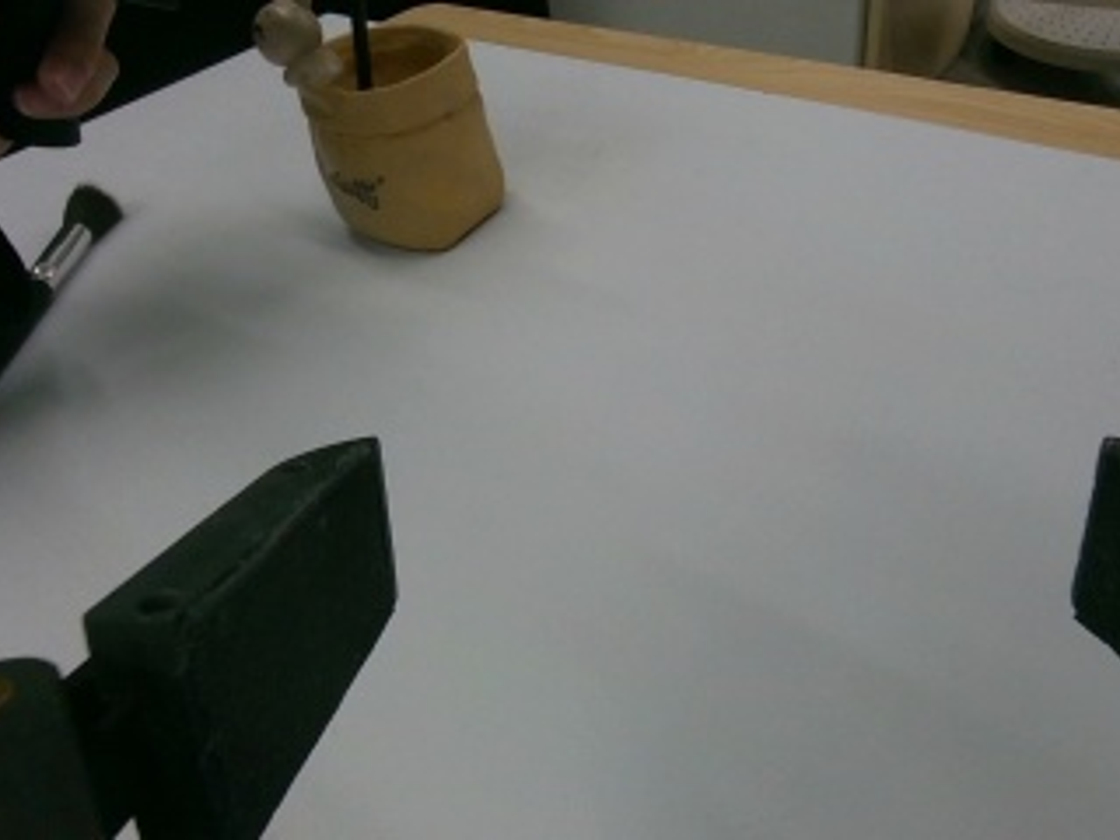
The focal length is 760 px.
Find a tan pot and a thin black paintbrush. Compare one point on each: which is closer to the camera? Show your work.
Tan pot: at (404, 145), depth ≈ 31.4 cm
Thin black paintbrush: at (89, 218), depth ≈ 39.2 cm
Depths: 31.4 < 39.2
Closer to the camera: tan pot
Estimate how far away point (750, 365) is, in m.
0.277
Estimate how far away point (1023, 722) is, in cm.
18.1
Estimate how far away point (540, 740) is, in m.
0.190
